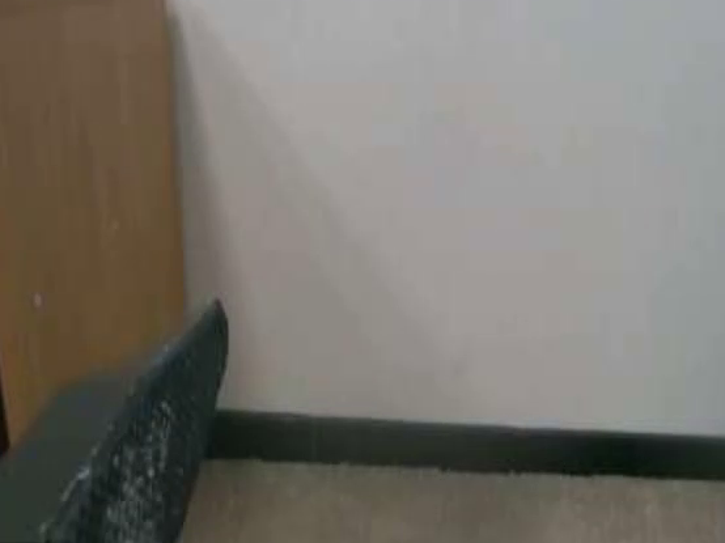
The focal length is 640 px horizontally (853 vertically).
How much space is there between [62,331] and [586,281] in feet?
1.852

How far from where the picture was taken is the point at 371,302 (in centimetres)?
78.5

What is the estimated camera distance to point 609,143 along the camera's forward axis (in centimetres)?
71.5

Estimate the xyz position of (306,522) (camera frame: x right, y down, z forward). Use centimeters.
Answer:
(-6.4, 22.3, 75.7)

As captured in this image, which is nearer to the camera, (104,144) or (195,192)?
(104,144)

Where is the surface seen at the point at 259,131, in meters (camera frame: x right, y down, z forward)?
(-0.112, -0.117, 0.734)

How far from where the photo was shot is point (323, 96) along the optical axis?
72.0 cm

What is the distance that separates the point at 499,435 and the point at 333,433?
21.7cm

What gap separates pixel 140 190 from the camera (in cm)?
64.3

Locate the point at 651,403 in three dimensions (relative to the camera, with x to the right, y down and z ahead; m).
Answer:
(0.384, 0.132, 0.806)

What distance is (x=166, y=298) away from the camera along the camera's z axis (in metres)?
0.728

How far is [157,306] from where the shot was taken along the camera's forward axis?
70.2 centimetres

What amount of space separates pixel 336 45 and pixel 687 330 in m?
0.510

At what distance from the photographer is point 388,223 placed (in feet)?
2.481

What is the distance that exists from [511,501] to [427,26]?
44.4 cm

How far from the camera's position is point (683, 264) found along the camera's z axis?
0.751 m

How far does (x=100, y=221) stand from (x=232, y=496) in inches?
13.11

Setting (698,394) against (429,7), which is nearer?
(429,7)

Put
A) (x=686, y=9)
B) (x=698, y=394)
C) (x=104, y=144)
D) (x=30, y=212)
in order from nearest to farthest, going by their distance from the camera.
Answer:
(x=30, y=212)
(x=104, y=144)
(x=686, y=9)
(x=698, y=394)

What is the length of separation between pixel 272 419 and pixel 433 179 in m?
0.311

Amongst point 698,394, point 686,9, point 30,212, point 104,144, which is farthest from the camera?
point 698,394

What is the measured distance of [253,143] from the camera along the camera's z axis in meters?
0.738

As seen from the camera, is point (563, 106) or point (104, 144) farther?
point (563, 106)
